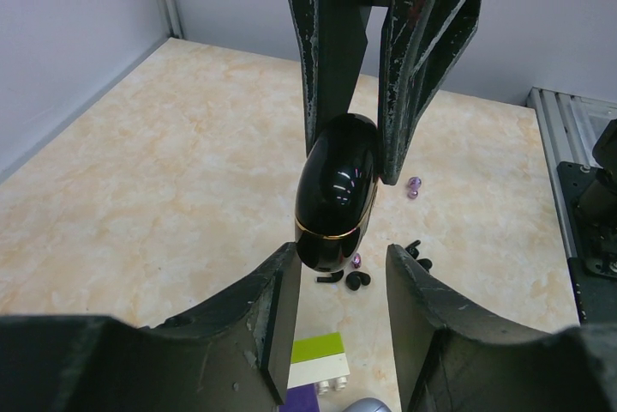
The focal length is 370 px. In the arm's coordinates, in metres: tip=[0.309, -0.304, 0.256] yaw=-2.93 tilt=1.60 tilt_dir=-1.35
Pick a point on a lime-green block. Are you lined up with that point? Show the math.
Lime-green block: at (325, 345)
Spot straight below the gripper: (329, 408)
Offset right in the picture ≈ -0.006 m
Offset up in the picture ≈ 0.044 m
Picture right, in the arm's axes = (cos(yaw), sin(yaw)) = (cos(-2.93), sin(-2.93)) = (-0.978, -0.210)
Picture up, in the arm's axes = (-sin(yaw), cos(yaw)) = (0.210, -0.978)
Move = offset right × picture right + offset up × picture up = -0.006 × (-0.978, -0.210) + 0.044 × (0.210, -0.978) = (0.015, -0.042) m
Goal = tip + move = (0.309, -0.304) + (0.015, -0.042) = (0.324, -0.346) m
Length of the move = √(0.015² + (-0.042)²) = 0.045 m
Lined up (within 0.02 m)? 0.045 ≥ 0.02, so no
